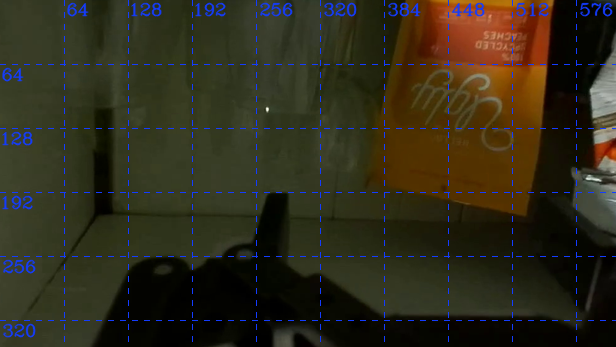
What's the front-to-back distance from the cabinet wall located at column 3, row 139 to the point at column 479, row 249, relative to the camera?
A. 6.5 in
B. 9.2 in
B. 9.2 in
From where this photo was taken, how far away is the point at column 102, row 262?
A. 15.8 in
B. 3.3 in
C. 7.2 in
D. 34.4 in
A. 15.8 in
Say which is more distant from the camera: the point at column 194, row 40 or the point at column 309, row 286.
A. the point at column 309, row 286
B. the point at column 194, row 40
B. the point at column 194, row 40
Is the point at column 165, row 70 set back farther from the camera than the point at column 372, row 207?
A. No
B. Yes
A. No
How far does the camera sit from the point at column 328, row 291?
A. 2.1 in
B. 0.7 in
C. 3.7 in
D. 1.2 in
C. 3.7 in
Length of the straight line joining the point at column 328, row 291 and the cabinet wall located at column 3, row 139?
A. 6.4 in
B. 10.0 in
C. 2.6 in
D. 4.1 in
B. 10.0 in
